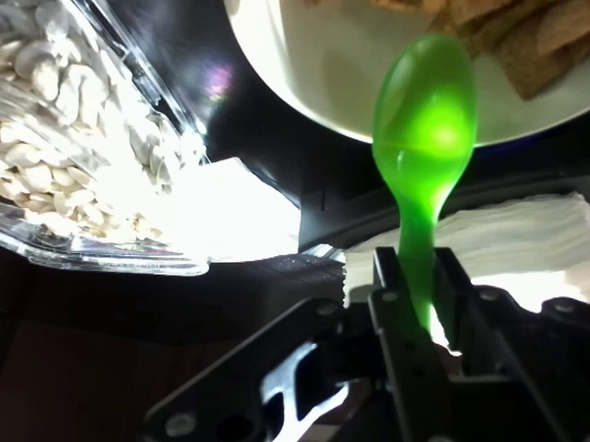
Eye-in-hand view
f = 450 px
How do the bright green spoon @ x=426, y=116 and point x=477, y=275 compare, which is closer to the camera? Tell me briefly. The bright green spoon @ x=426, y=116, I think.
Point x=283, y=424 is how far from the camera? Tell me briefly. Point x=283, y=424 sits about 4in away.
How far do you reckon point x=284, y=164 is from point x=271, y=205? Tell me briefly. I'd say 2in.
